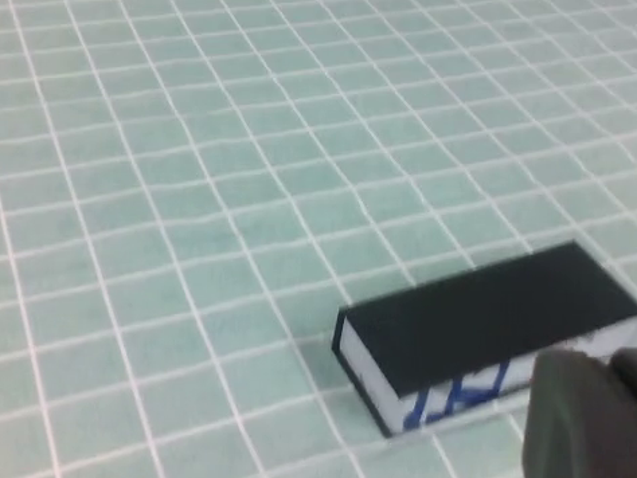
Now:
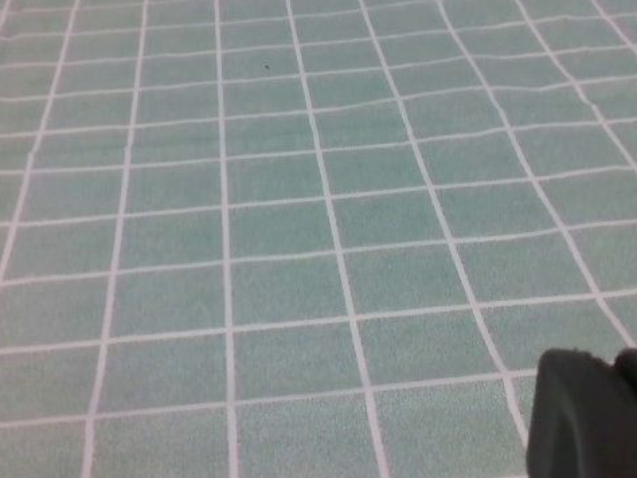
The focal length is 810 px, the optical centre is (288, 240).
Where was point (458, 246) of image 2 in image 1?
[139, 386]
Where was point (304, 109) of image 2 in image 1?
[6, 254]
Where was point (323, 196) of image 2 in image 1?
[28, 349]
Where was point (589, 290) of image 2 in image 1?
[232, 415]
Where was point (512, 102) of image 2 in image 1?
[180, 237]
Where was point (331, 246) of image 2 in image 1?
[36, 401]
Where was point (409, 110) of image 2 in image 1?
[97, 250]
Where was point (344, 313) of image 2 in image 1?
[50, 467]
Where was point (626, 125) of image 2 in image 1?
[264, 254]
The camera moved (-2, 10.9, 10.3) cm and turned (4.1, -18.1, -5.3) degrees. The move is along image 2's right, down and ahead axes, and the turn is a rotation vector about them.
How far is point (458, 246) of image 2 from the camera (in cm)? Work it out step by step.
Same point in image 1: (139, 386)
Lens distortion: small
Corrected for the turn = (139, 386) rotated by (-4.1, 18.1, 5.3) degrees = (381, 443)
Parallax in y = 443 − 246 = 197 px
Pixels from centre = 443 − 240 = 203 px
Depth = (focal length × move down − pixels from centre × move ahead) / parallax = (810 × 10.9 − 203 × 10.3) / 197 = (8829 − 2090.9) / 197 = 6738.1 / 197 = 34.2 cm
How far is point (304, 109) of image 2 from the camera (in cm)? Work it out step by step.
Same point in image 1: (6, 254)
Lens distortion: small
Corrected for the turn = (6, 254) rotated by (-4.1, 18.1, 5.3) degrees = (269, 297)
Parallax in y = 297 − 109 = 188 px
Pixels from centre = 297 − 240 = 57 px
Depth = (focal length × move down − pixels from centre × move ahead) / parallax = (810 × 10.9 − 57 × 10.3) / 188 = (8829 − 587.1) / 188 = 8241.9 / 188 = 43.8 cm
